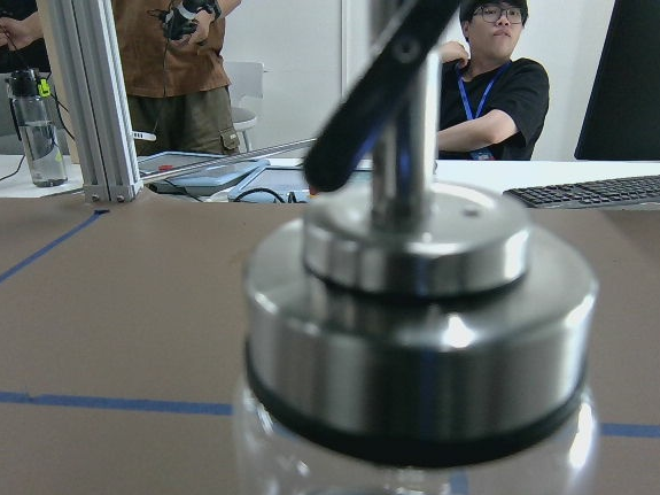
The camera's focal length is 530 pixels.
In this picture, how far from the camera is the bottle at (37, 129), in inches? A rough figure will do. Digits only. 43
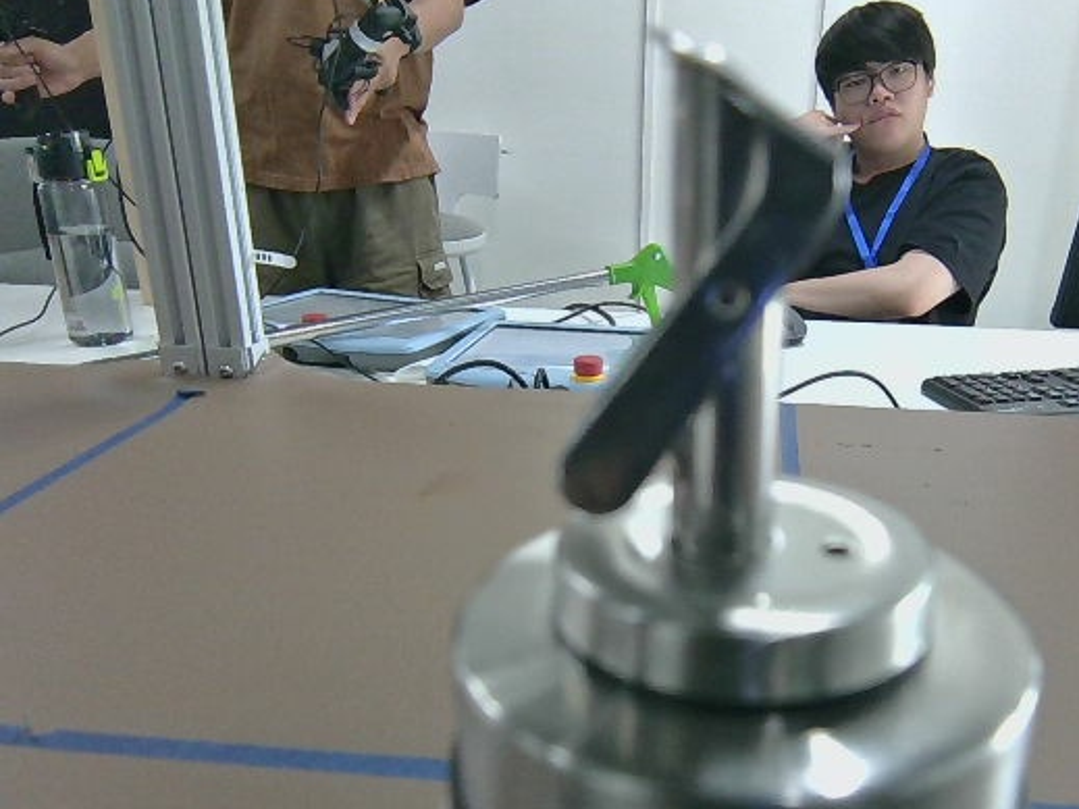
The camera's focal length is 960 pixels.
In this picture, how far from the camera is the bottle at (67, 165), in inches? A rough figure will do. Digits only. 41
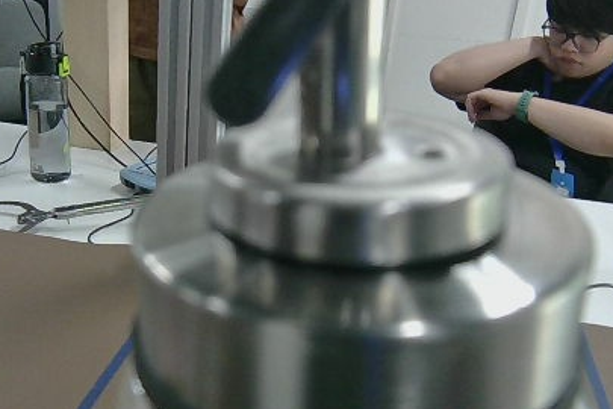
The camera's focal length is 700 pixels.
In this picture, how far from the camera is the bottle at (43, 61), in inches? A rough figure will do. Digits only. 45
